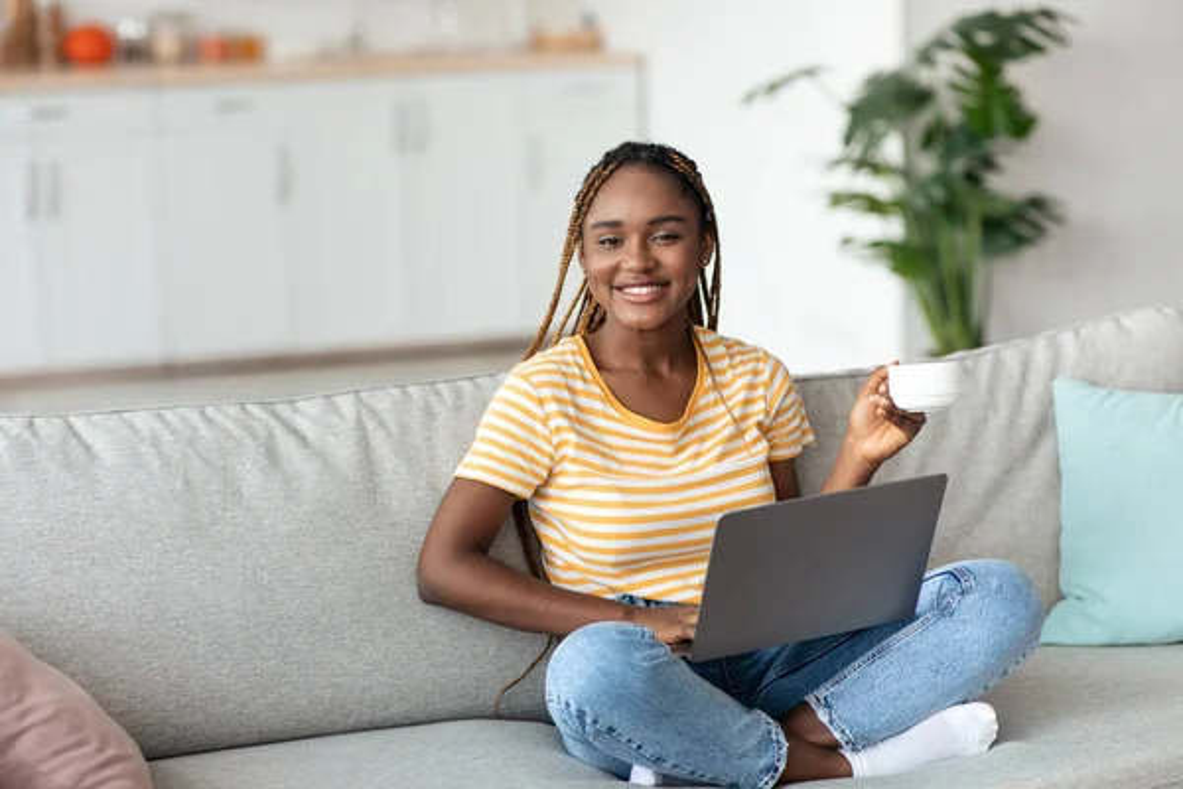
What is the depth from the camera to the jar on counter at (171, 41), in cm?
685.5
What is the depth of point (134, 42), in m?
6.824
